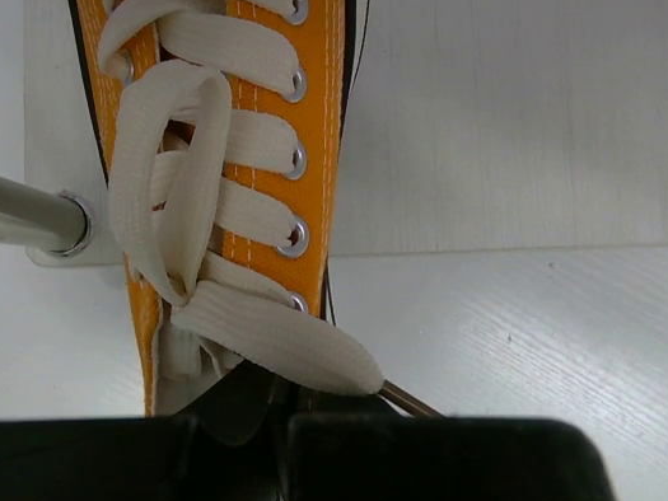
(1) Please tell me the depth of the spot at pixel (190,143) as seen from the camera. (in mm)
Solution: 122 millimetres
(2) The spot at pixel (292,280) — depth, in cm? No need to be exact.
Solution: 12 centimetres
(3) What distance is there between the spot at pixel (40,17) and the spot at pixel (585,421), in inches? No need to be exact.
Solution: 14 inches
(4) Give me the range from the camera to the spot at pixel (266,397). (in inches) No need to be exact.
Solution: 3 inches
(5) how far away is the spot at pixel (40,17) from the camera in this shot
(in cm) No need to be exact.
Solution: 24 centimetres
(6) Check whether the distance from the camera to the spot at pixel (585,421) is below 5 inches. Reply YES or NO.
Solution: NO
